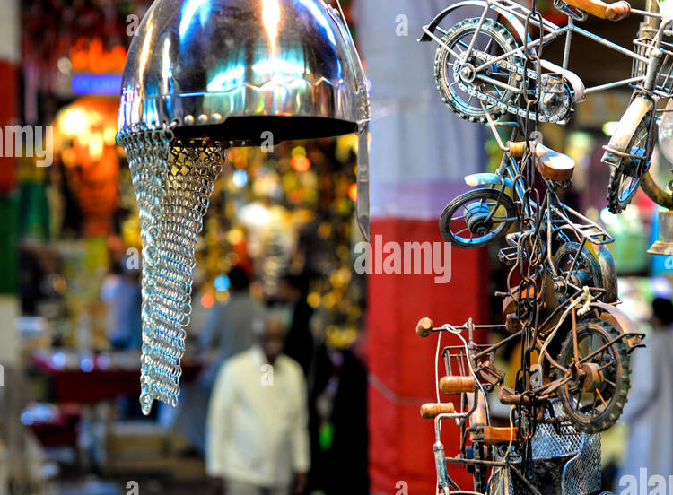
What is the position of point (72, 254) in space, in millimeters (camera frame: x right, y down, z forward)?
(-3433, 94, 15305)

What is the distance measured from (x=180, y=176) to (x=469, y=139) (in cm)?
229

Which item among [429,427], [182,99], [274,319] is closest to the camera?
[182,99]

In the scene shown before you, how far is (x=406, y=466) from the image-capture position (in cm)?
439

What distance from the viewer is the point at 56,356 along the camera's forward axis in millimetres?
11491

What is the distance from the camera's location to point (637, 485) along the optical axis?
286 inches

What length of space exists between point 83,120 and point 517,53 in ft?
42.7

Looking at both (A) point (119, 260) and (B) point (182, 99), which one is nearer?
(B) point (182, 99)

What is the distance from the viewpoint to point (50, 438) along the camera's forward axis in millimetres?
9509

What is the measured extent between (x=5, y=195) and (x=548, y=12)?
4.62m

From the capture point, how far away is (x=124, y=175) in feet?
46.3

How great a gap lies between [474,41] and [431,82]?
2.43m

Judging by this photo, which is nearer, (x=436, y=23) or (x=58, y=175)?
(x=436, y=23)

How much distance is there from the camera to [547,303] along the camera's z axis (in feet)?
5.96

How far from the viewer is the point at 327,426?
9.56 m

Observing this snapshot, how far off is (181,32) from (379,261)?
271cm

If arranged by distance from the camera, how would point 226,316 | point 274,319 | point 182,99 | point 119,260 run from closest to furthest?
point 182,99 → point 274,319 → point 226,316 → point 119,260

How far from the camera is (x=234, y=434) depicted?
6490mm

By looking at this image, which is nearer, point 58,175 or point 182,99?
point 182,99

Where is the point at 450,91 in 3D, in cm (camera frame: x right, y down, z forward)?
(18, -25, 184)

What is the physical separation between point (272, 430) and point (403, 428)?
7.04 feet

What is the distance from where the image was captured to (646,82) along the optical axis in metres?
1.73

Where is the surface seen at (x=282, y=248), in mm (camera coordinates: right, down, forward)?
(-621, 18, 13368)
